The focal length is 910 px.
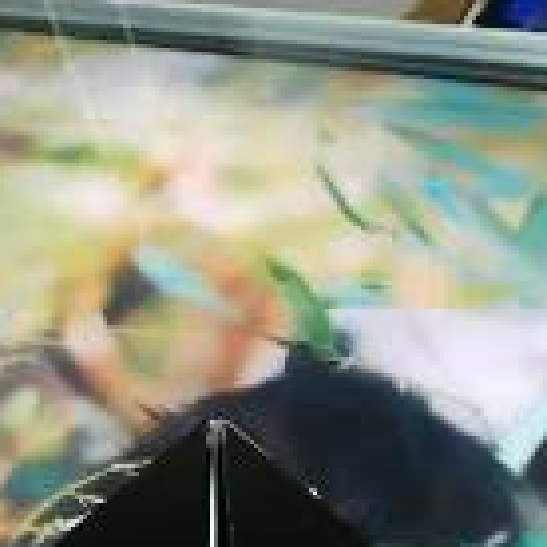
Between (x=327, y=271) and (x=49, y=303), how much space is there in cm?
23.8

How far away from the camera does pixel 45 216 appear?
85.7 cm

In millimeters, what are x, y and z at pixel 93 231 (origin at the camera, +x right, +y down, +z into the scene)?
(-165, -38, 829)

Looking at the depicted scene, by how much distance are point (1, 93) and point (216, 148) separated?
11.65 inches

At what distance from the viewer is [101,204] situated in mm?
856

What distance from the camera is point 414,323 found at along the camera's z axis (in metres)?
0.691

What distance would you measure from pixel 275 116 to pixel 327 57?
117 mm

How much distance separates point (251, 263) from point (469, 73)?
1.085ft

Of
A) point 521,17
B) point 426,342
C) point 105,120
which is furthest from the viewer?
point 521,17

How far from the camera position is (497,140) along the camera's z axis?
2.787 feet

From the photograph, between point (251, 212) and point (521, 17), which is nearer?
point (251, 212)

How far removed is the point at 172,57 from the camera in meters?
1.031

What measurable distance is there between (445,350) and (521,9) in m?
1.399

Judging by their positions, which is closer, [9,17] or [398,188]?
[398,188]

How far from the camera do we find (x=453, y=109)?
0.893 metres

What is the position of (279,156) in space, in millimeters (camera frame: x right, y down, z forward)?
(5, -109, 871)

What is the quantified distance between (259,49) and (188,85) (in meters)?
0.093

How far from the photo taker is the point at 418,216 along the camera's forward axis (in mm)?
789

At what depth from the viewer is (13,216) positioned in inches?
34.04

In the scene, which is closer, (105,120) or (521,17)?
(105,120)

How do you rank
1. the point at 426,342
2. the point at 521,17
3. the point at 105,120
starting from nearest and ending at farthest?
the point at 426,342 < the point at 105,120 < the point at 521,17

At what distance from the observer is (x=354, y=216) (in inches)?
31.32

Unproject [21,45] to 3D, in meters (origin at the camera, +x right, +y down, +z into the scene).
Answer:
(-0.303, -0.273, 1.103)
